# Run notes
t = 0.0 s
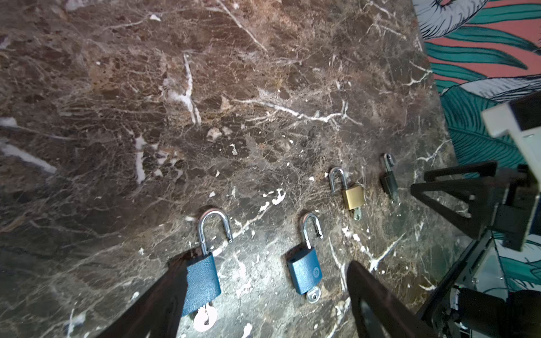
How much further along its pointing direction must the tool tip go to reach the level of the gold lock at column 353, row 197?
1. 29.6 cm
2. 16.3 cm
2
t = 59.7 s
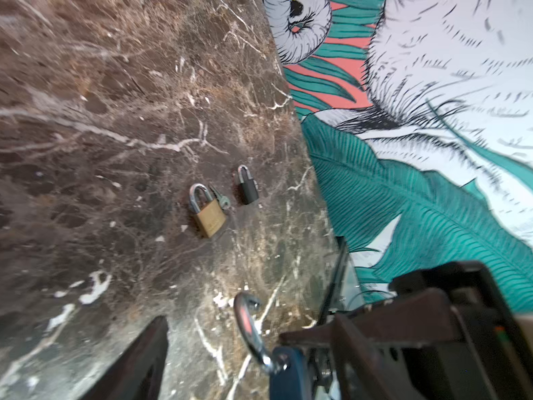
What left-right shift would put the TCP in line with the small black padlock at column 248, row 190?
right 0.5 cm
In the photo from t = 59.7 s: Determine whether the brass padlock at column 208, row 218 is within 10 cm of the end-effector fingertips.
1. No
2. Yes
1
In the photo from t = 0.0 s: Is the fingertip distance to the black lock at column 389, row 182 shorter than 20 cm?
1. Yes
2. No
2
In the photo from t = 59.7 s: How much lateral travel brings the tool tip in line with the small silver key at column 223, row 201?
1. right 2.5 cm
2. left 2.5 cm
2
